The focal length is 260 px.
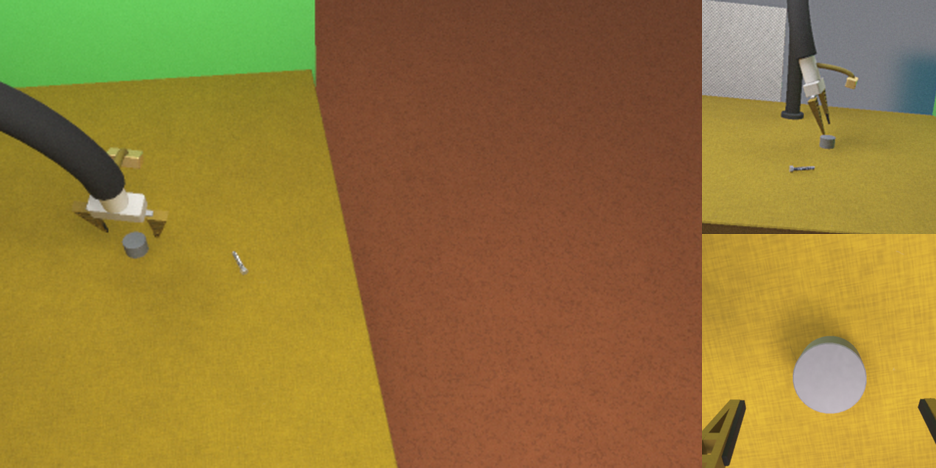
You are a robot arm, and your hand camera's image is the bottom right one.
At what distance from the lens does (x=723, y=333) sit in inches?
7.09

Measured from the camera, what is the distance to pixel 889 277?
0.166 metres

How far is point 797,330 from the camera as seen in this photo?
17.6cm

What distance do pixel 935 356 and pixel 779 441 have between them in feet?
0.410

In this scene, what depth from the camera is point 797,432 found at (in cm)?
19.1

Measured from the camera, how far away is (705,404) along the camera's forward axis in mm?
192

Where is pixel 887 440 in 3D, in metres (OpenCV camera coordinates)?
(0.049, 0.064, 0.188)

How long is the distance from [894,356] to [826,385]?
5.4cm

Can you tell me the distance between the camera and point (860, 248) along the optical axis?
0.163m

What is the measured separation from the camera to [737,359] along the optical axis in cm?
18.3

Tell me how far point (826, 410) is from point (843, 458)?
5.9cm

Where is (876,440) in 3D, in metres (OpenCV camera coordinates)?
(0.041, 0.064, 0.188)

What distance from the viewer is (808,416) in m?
0.188

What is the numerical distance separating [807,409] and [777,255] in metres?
0.107

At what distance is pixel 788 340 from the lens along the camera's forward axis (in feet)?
0.584

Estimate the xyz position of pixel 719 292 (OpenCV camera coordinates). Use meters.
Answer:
(-0.067, -0.039, 0.175)
